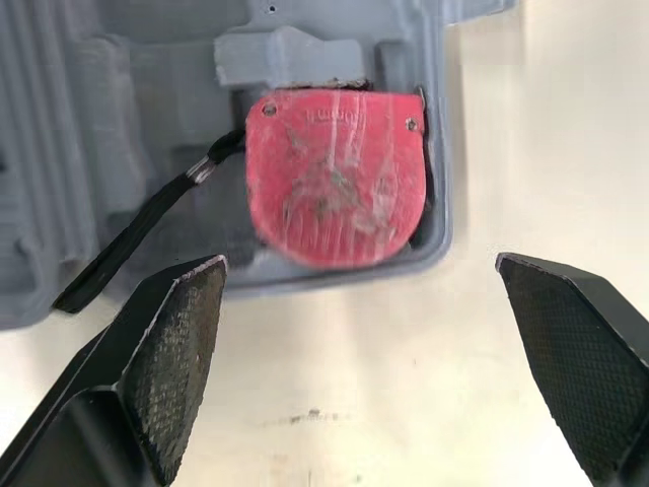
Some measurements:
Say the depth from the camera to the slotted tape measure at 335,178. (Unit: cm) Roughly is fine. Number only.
12

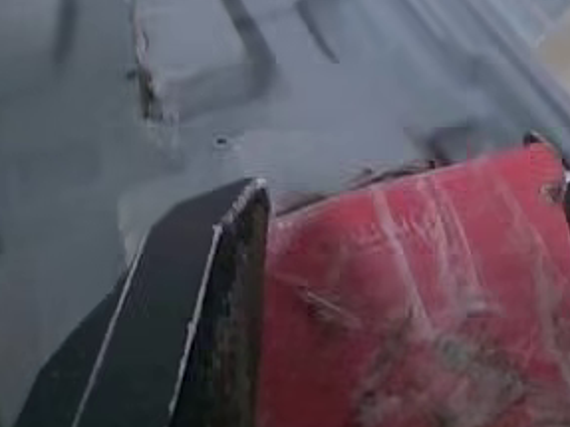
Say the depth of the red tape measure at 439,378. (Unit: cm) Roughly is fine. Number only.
9

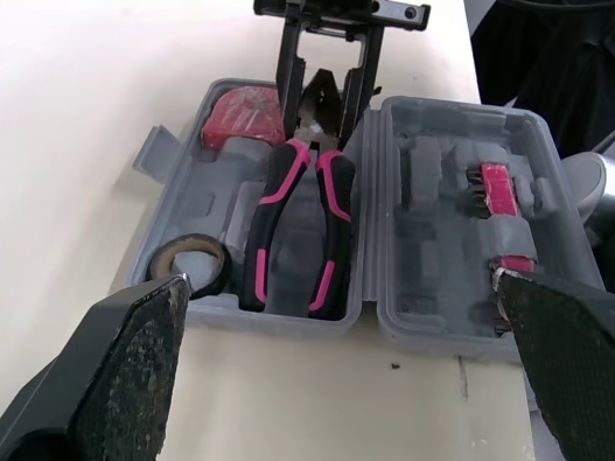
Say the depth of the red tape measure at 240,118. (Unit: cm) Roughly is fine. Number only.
31

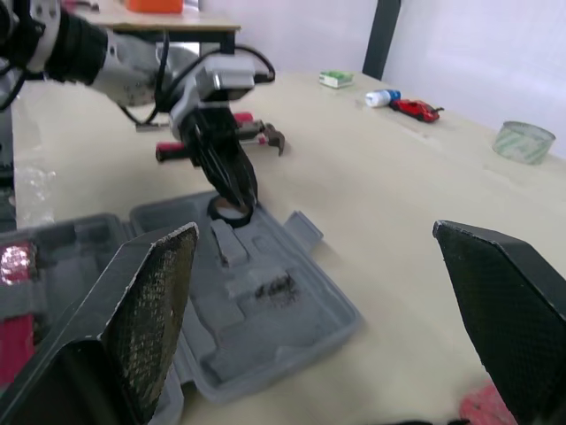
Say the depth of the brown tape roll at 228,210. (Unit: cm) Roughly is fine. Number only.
33

